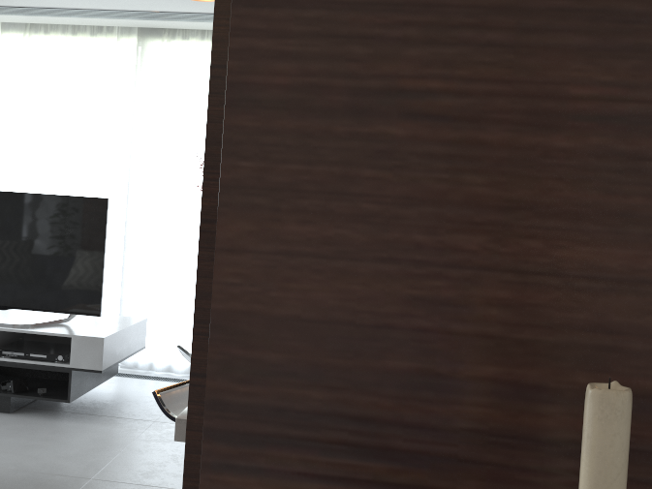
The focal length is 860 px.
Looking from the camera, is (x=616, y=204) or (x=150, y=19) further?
(x=150, y=19)

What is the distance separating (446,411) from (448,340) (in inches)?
1.5

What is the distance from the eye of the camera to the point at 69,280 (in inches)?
197

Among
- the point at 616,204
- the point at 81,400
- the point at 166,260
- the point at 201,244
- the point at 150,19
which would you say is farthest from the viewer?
the point at 166,260

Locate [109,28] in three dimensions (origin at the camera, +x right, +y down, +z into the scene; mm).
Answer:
(-1622, -1624, 6269)

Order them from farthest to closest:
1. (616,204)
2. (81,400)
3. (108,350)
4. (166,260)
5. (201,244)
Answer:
(166,260), (81,400), (108,350), (201,244), (616,204)

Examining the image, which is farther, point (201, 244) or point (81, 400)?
point (81, 400)

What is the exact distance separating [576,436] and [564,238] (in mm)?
108

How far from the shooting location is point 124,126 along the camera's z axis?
6.33 metres

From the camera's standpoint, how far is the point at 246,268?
0.49 m

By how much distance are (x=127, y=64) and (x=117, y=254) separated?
1.43 meters

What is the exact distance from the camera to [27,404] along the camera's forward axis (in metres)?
5.16

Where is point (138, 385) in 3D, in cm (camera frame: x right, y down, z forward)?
(-130, 98, 589)

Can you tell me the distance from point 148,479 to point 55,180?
3.09 metres

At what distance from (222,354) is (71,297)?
4.74 m

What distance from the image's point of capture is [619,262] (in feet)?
1.57

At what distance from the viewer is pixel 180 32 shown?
623 cm

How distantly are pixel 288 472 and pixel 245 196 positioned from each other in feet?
0.53

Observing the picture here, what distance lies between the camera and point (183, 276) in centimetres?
632

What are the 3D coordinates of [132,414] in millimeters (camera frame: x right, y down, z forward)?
(-1164, 1023, 5123)

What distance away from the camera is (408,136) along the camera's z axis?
0.48 metres

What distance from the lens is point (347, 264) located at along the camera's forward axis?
49cm
